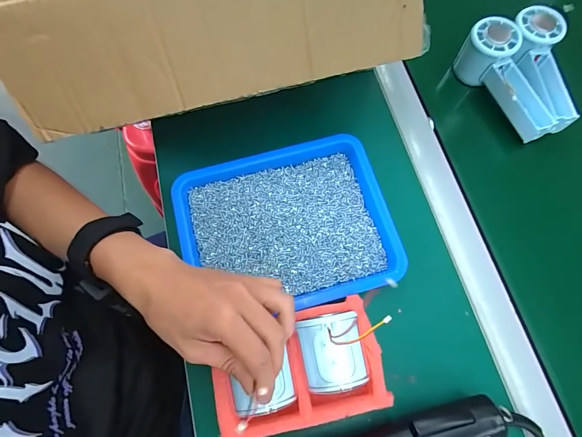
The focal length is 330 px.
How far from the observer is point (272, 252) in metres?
0.35

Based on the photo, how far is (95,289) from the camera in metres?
0.30

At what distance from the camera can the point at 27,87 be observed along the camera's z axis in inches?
10.74

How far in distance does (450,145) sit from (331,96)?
232mm

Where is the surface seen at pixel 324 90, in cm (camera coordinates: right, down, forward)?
(4.4, -16.8, 43.5)

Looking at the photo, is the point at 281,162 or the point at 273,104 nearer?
the point at 281,162

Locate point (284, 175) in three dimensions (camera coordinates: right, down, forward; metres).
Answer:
(-0.008, -0.049, 0.383)

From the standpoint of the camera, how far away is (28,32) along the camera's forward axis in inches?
10.07

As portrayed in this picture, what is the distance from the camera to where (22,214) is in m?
0.29

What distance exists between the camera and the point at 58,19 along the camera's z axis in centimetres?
25.4

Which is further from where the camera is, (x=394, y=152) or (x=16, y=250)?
(x=394, y=152)

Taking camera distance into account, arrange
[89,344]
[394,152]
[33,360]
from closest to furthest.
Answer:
[33,360] → [89,344] → [394,152]

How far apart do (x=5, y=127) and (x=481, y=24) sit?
0.53 meters

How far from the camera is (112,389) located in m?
0.33

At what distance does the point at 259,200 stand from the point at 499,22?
1.205 feet

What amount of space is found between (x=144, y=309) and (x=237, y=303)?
0.07 meters

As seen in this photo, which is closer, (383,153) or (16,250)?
(16,250)

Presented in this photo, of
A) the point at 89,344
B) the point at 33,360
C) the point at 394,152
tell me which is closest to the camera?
the point at 33,360

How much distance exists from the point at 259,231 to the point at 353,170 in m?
0.13

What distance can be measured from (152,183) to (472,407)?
27.34 inches

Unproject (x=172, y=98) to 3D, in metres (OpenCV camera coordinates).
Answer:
(-0.103, -0.104, 0.289)

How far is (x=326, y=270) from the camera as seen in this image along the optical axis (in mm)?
351

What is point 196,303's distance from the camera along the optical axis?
229mm
